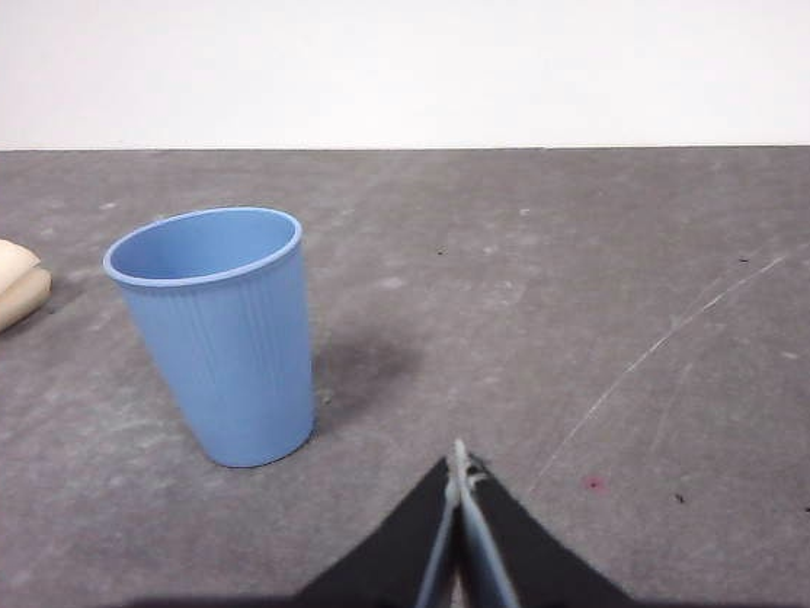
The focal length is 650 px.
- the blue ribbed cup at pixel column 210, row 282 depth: 0.258 m
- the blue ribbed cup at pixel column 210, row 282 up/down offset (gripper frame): up: 0.003 m
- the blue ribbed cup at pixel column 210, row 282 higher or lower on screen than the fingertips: higher
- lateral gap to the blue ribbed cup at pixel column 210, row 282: left: 0.097 m
